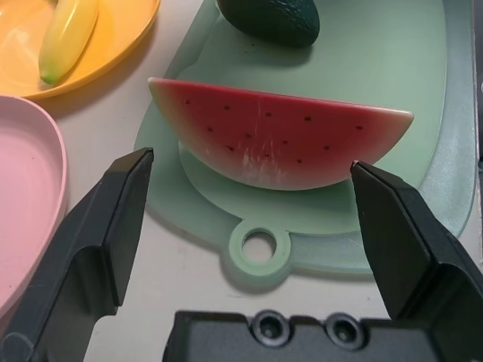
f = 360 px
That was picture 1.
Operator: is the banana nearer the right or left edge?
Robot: Left.
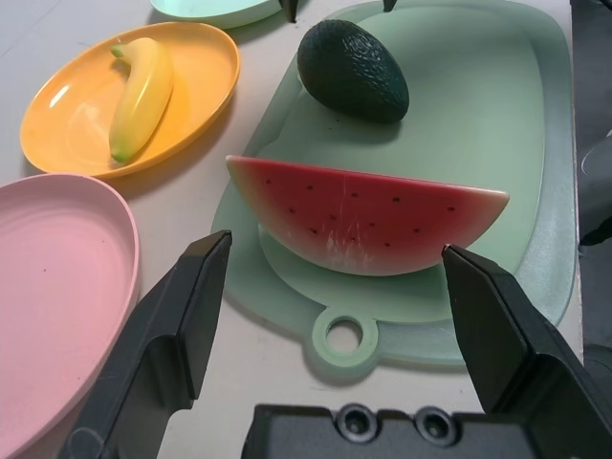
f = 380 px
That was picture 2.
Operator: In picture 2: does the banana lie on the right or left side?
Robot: Left.
